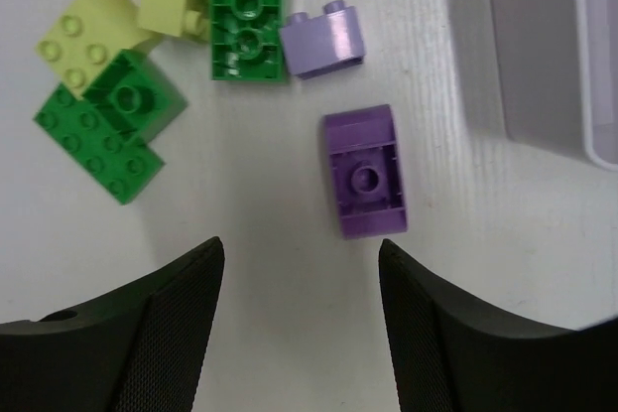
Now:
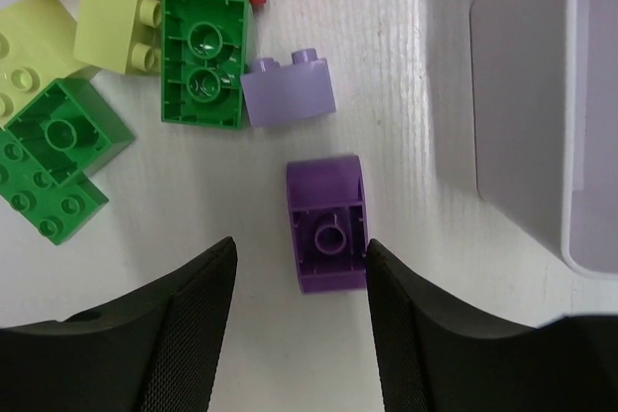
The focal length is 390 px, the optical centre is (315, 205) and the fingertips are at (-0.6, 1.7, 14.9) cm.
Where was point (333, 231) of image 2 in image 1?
[369, 171]
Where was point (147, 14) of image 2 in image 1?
out of view
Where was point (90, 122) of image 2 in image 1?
[151, 87]
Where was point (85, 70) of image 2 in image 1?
[145, 44]
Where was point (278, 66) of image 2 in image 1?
[311, 17]
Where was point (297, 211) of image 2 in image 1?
[335, 154]
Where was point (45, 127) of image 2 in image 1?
[112, 95]
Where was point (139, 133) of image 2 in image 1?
[191, 100]
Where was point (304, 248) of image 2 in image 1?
[342, 189]
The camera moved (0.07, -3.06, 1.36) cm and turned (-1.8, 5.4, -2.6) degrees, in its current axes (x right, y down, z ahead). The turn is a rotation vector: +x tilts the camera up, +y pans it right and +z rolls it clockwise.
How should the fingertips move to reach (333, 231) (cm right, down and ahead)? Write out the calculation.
Match in image 1: (369, 171)
Lens distortion: small
Without the rotation = (369, 171) rotated by (1.8, -5.4, 2.6) degrees = (334, 161)
Parallax in y = 161 - 231 = -70 px
Pixels from centre = 161 - 205 = -44 px
Depth = (focal length · move down - pixels from centre · move ahead) / parallax = (390 · (-3.06) - (-44) · 1.36) / (-70) = (-1193.4 - (-59.84)) / (-70) = -1133.56 / (-70) = 16.2 cm
Right of the camera = (x - centre x) · depth / focal length = (333 - 315) · 16.2 / 390 = 0.7 cm
Down from the camera = (y - centre y) · depth / focal length = (231 - 205) · 16.2 / 390 = 1.1 cm
Offset = (right, down, depth) - fingertips = (0.7, 1.1, 16.2) - (-0.6, 1.7, 14.9) = (1.3, -0.6, 1.3) cm
Between the fingers? maybe
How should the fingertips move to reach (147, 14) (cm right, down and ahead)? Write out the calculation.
Match in image 1: out of view, so can't triangulate
Depth by eye ≈ 13.5 cm
Right of the camera = (x - centre x) · depth / focal length = (147 - 315) · 13.5 / 390 = -5.8 cm
Down from the camera = (y - centre y) · depth / focal length = (14 - 205) · 13.5 / 390 = -6.6 cm
Offset = (right, down, depth) - fingertips = (-5.8, -6.6, 13.5) - (-0.6, 1.7, 14.9) = (-5.2, -8.3, -1.4) cm
Between the fingers? no
